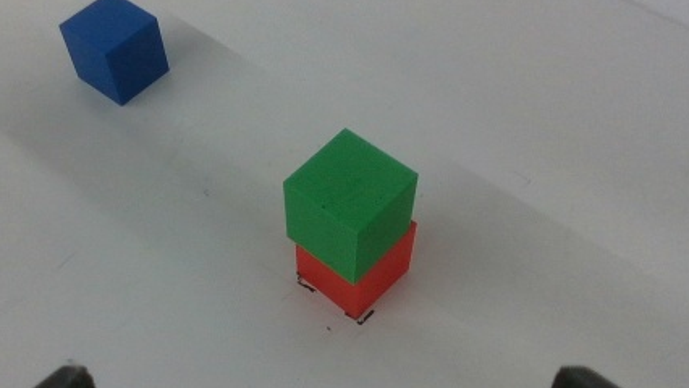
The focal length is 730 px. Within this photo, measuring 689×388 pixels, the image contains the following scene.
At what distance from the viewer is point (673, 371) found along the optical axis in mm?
433

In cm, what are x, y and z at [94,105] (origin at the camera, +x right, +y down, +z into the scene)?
(-18.8, -6.7, 54.4)

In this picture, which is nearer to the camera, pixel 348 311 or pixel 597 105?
pixel 348 311

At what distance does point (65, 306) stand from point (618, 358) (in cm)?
33.3

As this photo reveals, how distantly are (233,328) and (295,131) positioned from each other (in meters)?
0.161

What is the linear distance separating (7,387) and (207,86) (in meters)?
0.259

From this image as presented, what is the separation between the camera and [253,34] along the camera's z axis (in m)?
0.588

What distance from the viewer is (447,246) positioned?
1.566 ft

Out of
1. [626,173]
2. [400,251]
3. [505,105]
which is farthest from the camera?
[505,105]

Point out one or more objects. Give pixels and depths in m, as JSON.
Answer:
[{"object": "green cube", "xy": [350, 198], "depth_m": 0.377}]

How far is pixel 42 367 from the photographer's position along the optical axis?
1.379 feet

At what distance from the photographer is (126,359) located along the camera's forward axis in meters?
0.424

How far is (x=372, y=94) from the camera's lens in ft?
1.816

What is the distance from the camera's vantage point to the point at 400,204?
388mm

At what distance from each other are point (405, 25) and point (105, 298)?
1.046 feet

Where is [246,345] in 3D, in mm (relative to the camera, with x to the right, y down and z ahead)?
(-58, 91, 431)

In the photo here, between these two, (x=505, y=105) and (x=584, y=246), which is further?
(x=505, y=105)

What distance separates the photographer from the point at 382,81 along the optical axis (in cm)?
56.1
